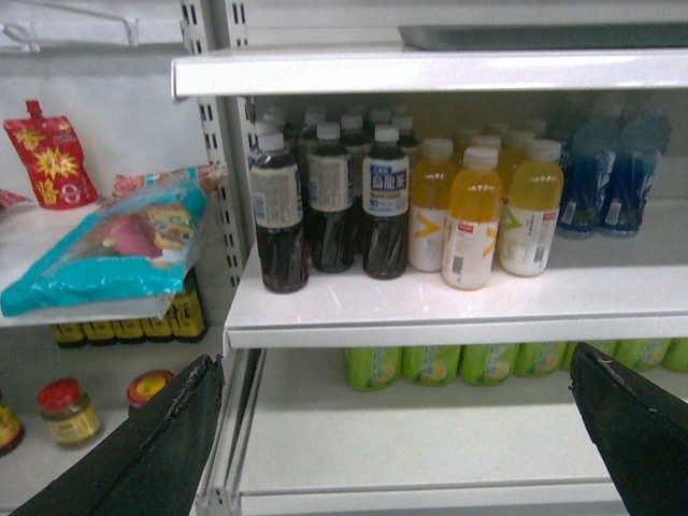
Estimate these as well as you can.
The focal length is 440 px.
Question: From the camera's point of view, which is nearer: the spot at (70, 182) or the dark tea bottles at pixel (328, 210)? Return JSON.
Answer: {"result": "dark tea bottles at pixel (328, 210)"}

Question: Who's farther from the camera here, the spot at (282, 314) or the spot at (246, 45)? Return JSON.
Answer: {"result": "spot at (246, 45)"}

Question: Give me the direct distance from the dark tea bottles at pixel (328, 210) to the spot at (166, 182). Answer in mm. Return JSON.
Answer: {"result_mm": 315}

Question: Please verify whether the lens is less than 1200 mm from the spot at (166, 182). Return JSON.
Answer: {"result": true}

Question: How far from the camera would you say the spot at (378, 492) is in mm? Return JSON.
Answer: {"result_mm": 631}

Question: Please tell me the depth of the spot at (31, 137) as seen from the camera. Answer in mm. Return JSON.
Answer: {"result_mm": 696}

